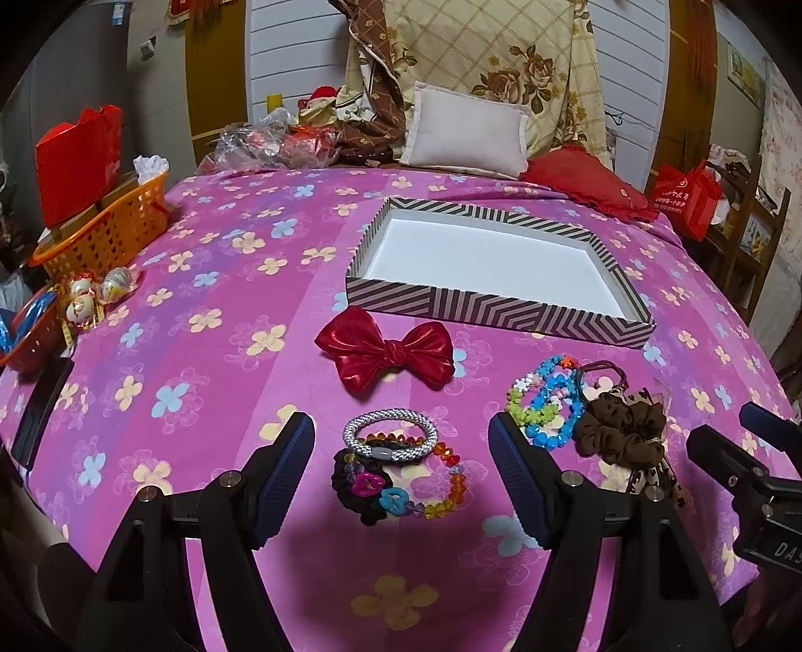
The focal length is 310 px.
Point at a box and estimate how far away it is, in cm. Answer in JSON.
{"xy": [496, 301], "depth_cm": 25.8}
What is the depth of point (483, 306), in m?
0.27
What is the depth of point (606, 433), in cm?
17.5
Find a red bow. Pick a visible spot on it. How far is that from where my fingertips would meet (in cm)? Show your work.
Where the fingertips would meet: pixel (401, 417), depth ≈ 13.1 cm
Red bow: pixel (385, 351), depth ≈ 23.1 cm
Ahead = object depth − fingertip depth = 23.1 − 13.1 = 10.0 cm
Right of the fingertips ≈ -1.2 cm
Down from the fingertips ≈ -2.4 cm
Total distance = √(ahead² + right² + down²) = √(10.0² + (-1.2)² + (-2.4)²) = 10.4 cm
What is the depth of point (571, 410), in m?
0.22
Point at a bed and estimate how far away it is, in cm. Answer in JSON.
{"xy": [210, 351], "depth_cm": 24.8}
